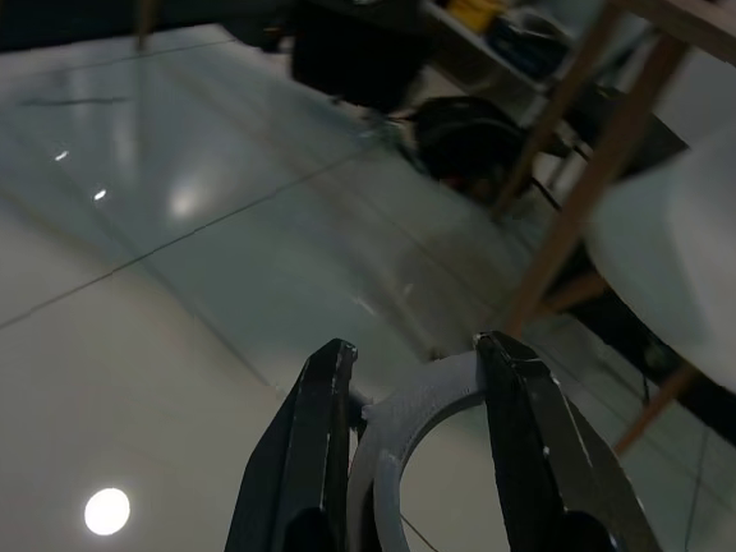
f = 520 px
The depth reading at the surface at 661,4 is 52.7 cm.
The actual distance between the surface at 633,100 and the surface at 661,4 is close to 20.8 cm.
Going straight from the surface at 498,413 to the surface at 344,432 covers 2.8 cm.
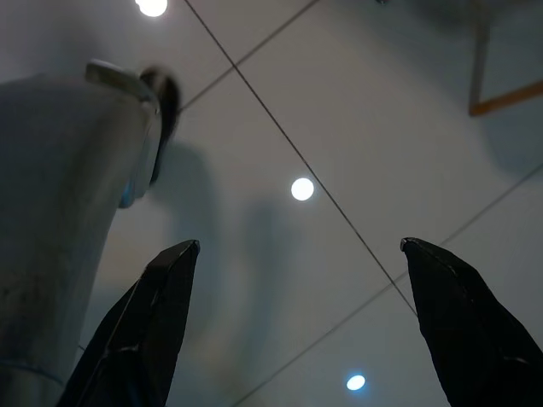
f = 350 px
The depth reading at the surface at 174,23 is 56.5 cm.
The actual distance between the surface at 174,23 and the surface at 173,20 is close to 0.4 cm.
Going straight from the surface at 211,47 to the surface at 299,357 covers 72.4 cm.
